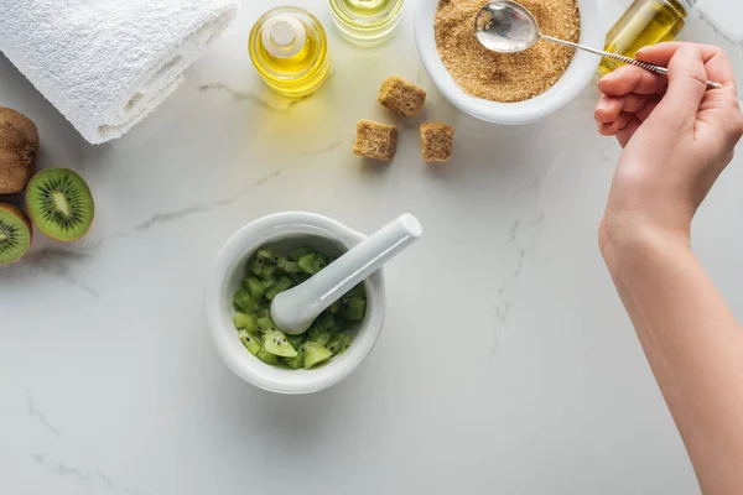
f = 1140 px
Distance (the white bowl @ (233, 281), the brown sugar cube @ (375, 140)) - 12.9 cm
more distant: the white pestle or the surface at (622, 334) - the surface at (622, 334)
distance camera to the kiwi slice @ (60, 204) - 73.4 cm
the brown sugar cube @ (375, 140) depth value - 73.1 cm
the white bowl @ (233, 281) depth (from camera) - 70.0 cm
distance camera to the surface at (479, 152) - 75.5 cm
